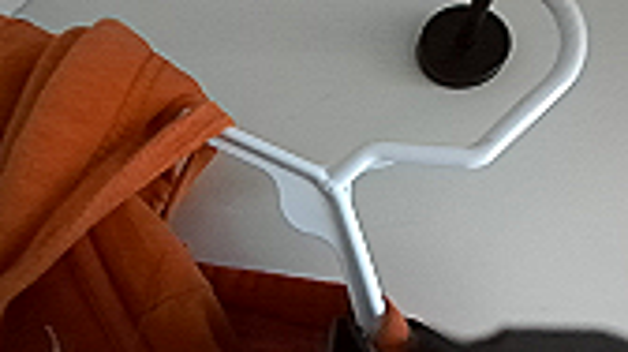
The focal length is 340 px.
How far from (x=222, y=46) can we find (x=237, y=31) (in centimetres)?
1.3

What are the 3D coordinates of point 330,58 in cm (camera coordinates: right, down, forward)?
(1.2, -7.4, 19.5)

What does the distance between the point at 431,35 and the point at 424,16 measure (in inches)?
0.67

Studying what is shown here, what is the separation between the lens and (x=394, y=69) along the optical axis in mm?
186

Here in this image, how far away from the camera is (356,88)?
0.619 feet

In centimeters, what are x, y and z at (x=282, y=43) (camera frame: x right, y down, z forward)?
(-1.6, -8.4, 19.8)

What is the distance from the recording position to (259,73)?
0.646 feet

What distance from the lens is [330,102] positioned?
0.189 meters

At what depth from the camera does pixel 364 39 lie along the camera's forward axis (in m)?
0.193

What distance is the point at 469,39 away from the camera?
0.173 m

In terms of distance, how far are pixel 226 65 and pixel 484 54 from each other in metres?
0.145

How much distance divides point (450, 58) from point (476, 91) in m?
0.023

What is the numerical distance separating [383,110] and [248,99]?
0.078m

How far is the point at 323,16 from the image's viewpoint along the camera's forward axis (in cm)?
19.9

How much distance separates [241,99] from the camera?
0.197 meters

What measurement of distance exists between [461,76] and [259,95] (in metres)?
0.112

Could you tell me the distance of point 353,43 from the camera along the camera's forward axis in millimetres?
194

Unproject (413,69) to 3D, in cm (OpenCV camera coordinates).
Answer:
(5.8, -6.5, 18.6)
